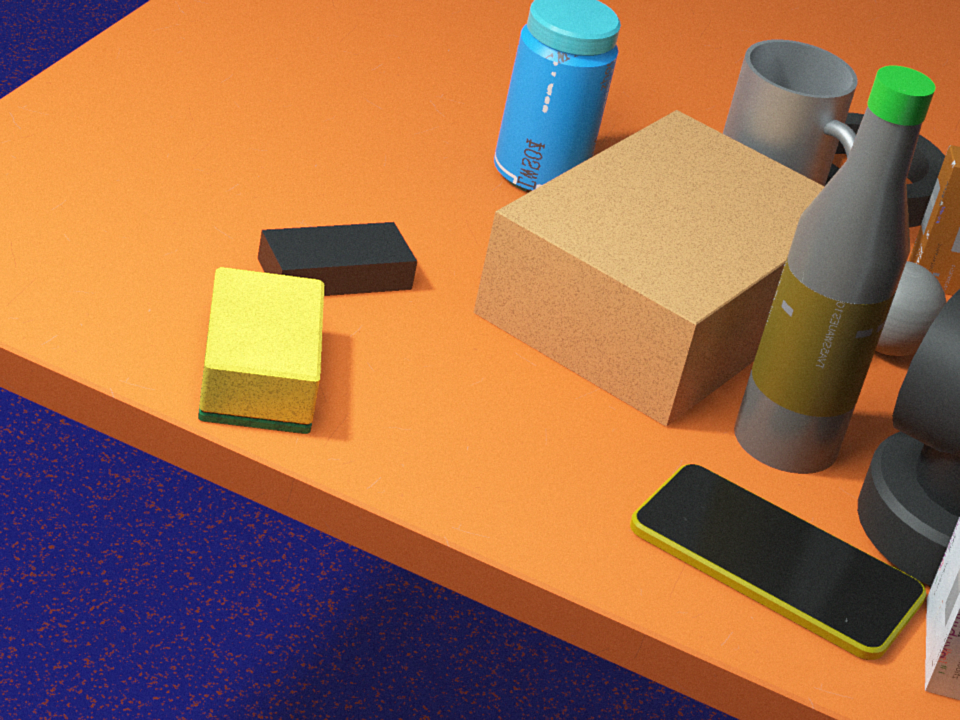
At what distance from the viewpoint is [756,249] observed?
125.4cm

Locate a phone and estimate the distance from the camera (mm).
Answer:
(779,560), 1134 mm

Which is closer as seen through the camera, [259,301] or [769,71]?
[259,301]

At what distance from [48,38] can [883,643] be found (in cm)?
223.9

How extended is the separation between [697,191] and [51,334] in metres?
0.383

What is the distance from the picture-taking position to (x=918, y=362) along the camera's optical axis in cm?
111.4

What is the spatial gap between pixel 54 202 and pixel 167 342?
0.476 feet

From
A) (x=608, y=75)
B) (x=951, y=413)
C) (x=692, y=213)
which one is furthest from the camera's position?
(x=608, y=75)

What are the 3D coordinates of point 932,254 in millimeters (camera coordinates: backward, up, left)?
(-1373, 66, -282)

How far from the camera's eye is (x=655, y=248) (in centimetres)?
123.5

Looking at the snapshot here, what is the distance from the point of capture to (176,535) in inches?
91.09

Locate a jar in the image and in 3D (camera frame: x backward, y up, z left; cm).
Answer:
[557, 90], at (-134.7, 16.5, -4.7)

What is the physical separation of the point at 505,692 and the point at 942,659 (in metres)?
1.174

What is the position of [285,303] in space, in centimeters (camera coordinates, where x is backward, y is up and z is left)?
(-118.7, 3.0, 10.5)

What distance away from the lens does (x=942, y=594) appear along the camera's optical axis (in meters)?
1.104

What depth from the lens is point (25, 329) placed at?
3.903ft

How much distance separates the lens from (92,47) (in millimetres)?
1446

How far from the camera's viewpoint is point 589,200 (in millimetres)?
1264

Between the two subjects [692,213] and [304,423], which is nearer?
[304,423]
